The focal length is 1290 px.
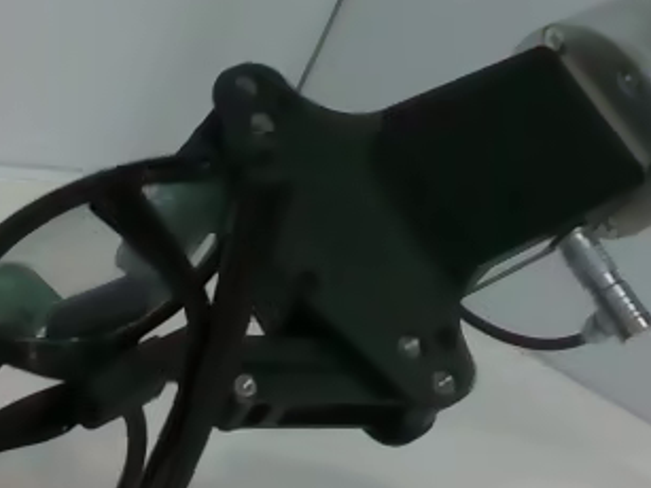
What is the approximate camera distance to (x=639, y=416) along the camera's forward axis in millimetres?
848

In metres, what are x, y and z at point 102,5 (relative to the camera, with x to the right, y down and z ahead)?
(-0.120, -0.129, 0.691)

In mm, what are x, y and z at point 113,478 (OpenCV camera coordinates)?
(-68, 76, 413)

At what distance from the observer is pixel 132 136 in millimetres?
778

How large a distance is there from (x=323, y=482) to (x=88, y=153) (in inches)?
12.66

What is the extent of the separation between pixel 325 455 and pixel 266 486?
6.2cm

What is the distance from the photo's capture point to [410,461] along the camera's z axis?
566 mm

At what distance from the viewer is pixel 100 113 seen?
738 millimetres

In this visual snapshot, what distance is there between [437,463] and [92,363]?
0.330 m

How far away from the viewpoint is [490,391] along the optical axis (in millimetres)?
740

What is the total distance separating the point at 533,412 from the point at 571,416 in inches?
1.56

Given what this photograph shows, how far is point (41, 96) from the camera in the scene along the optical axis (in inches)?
26.91

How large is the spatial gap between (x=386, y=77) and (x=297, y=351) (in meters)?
0.653

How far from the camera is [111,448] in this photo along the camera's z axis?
433 mm

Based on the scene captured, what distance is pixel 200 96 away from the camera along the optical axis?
0.823 metres

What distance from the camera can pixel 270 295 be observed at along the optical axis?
269 mm

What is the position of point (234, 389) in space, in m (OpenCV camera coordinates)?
(-0.018, 0.029, 0.259)
